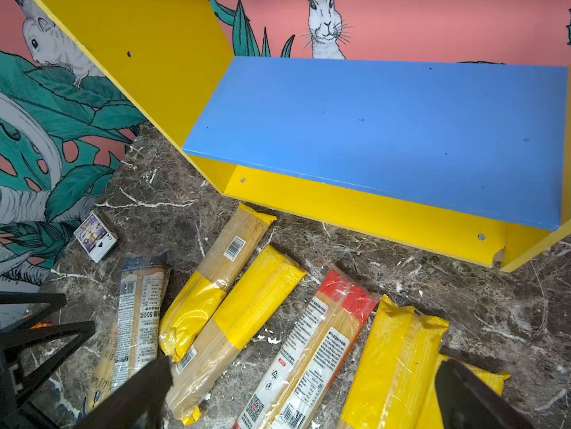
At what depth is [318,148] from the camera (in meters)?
0.363

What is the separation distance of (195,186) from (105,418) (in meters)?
0.563

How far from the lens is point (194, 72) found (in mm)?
433

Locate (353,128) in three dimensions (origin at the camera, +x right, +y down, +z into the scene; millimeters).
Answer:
(93, -109, 358)

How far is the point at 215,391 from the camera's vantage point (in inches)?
16.15

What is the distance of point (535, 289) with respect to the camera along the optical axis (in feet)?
1.106

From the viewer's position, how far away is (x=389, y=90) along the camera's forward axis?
1.201 feet

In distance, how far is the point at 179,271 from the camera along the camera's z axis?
1.712 feet

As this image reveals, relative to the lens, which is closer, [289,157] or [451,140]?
[451,140]

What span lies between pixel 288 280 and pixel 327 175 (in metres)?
0.171

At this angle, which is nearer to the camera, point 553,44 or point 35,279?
point 553,44

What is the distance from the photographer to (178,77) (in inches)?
16.15

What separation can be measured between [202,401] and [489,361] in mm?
406

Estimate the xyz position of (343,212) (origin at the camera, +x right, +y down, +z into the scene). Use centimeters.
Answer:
(10.3, -0.3, 45.9)

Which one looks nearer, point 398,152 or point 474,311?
point 398,152

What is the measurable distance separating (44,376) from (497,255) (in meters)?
0.543

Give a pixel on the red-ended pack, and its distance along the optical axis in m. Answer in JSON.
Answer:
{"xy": [307, 358], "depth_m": 0.360}

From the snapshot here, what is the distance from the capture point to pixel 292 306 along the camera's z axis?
42.7cm
